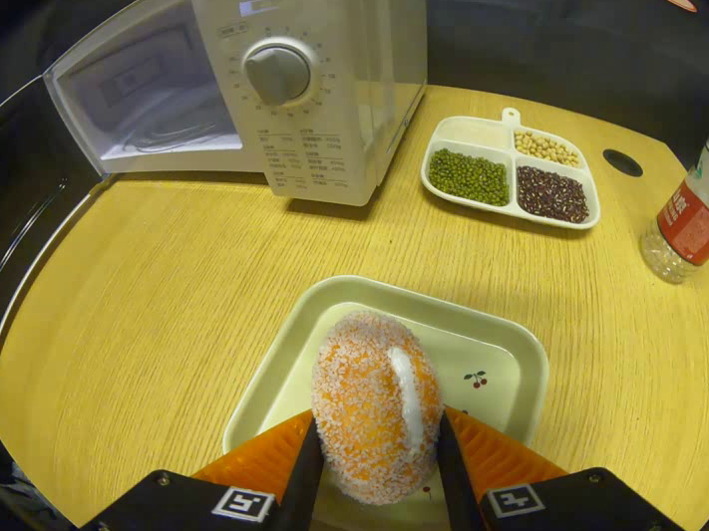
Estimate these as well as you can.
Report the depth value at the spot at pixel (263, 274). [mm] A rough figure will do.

approximately 224 millimetres

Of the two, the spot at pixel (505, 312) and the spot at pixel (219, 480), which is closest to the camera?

the spot at pixel (219, 480)

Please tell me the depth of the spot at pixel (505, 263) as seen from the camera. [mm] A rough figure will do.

approximately 203 millimetres

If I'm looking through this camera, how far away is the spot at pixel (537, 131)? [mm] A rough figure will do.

approximately 265 millimetres

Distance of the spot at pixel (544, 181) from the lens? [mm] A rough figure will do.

approximately 232 millimetres

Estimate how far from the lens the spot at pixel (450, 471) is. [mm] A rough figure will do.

approximately 89 millimetres

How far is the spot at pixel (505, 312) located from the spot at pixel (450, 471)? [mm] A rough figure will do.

approximately 122 millimetres

